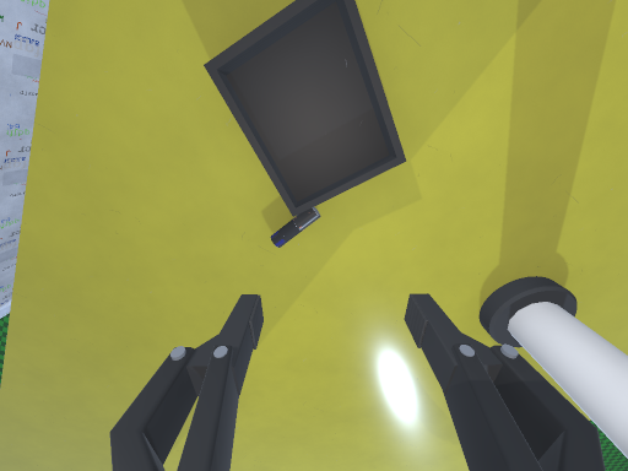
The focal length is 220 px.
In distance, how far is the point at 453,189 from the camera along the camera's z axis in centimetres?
20.3

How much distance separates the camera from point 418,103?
0.571ft

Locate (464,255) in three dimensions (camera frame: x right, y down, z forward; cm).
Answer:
(15.6, 2.1, 23.3)

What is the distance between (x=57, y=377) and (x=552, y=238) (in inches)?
25.04

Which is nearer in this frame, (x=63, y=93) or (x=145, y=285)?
(x=63, y=93)

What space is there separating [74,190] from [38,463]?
1.976 feet

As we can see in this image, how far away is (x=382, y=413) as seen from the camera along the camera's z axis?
35.8 centimetres

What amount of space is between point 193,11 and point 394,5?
0.134 meters

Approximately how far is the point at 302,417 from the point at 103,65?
1.575 ft

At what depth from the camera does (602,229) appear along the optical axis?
0.221 metres

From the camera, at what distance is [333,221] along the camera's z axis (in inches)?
8.50

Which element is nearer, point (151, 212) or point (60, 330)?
point (151, 212)

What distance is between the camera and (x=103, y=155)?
18.9 cm

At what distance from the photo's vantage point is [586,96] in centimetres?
17.2

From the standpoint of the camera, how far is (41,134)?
0.182 metres

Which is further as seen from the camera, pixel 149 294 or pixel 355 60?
pixel 149 294

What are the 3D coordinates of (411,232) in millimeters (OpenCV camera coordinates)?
(96, -3, 221)
